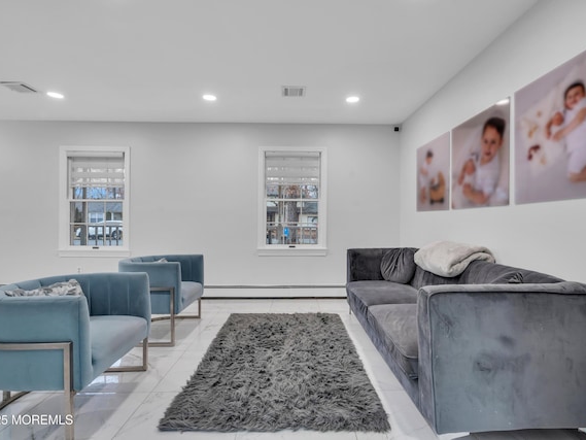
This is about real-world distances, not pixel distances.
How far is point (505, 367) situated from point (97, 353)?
7.12ft

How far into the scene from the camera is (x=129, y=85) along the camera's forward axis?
11.8 feet

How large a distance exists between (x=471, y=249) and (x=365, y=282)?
1279 millimetres

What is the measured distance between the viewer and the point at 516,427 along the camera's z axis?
157cm

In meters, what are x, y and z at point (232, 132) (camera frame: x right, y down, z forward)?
(-0.92, -1.33, 4.96)

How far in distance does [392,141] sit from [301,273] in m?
2.47

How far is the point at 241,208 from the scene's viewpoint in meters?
4.96

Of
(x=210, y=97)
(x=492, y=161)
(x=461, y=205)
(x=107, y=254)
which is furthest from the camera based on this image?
(x=107, y=254)

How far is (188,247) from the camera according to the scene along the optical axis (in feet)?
16.2

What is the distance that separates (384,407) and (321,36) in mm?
2750

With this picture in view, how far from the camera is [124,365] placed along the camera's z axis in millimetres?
2660

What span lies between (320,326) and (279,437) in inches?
71.1

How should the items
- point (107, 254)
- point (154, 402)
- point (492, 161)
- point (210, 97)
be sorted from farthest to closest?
1. point (107, 254)
2. point (210, 97)
3. point (492, 161)
4. point (154, 402)

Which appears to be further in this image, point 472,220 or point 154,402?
point 472,220

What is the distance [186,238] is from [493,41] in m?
4.34

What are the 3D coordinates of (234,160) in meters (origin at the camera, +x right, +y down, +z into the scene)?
(-0.89, -0.90, 4.95)

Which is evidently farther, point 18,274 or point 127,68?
point 18,274

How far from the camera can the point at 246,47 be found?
9.28 ft

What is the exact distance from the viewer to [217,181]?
4951 millimetres

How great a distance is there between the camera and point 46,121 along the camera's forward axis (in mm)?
4926

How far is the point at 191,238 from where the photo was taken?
16.2ft

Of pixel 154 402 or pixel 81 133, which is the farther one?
pixel 81 133

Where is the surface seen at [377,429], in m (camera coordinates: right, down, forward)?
(0.48, 1.17, 1.82)
